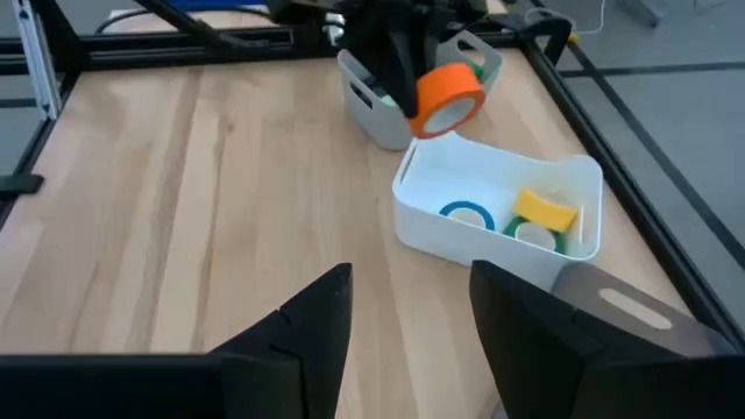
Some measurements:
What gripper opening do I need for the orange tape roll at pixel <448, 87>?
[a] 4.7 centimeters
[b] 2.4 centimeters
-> a
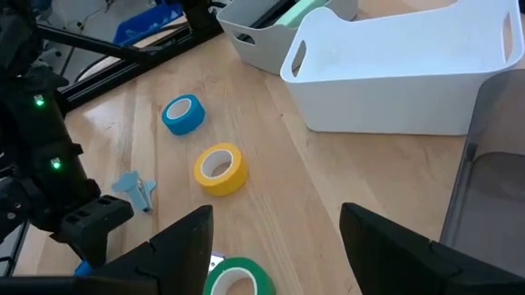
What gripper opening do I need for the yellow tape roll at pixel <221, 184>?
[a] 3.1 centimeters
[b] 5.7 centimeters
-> b
